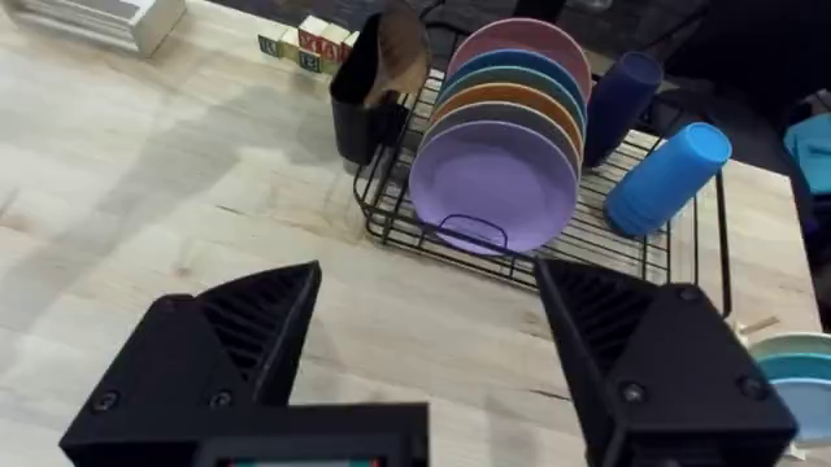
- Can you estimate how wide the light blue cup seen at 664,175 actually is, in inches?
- The light blue cup seen at 664,175: about 2.6 inches.
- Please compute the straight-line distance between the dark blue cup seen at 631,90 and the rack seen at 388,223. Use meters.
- Approximately 0.308 meters.
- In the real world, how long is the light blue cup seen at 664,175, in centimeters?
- I'd say 16.0 centimeters.
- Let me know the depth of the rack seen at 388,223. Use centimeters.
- Around 54.2 centimeters.
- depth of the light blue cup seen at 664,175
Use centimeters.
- It's about 51.5 centimeters away.
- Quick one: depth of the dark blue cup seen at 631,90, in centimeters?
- That's 52.5 centimeters.
